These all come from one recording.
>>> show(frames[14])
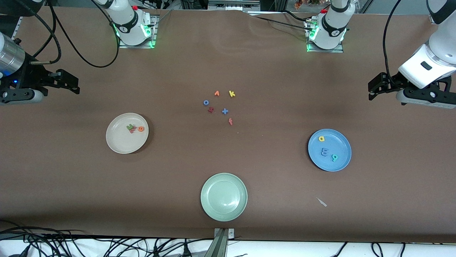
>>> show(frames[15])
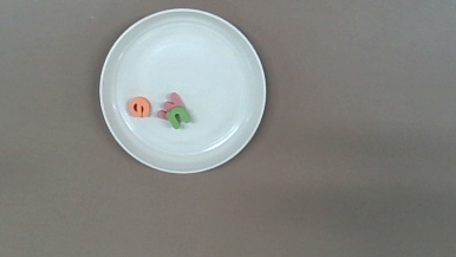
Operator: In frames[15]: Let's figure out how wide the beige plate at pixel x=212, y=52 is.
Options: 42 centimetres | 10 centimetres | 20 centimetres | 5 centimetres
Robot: 20 centimetres
